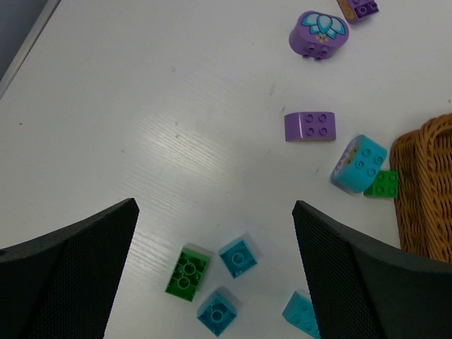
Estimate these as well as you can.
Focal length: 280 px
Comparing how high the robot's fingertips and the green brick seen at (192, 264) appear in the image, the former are higher.
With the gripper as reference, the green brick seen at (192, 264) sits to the left.
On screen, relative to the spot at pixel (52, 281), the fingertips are higher.
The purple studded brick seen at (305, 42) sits 25.8 centimetres from the gripper's fingertips.
